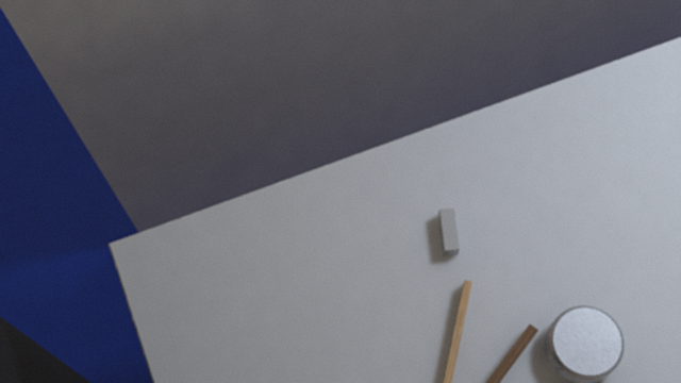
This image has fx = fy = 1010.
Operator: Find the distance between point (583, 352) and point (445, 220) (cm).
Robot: approximately 22 cm
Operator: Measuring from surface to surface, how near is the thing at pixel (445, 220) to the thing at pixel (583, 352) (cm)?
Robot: approximately 14 cm
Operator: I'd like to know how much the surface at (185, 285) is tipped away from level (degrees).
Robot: approximately 0°
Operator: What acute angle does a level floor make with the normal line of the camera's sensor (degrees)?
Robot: approximately 70°
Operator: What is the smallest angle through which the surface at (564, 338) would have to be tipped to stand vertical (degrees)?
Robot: approximately 90°
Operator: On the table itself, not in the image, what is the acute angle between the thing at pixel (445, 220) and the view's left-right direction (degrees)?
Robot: approximately 85°
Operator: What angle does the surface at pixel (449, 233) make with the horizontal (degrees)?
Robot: approximately 0°
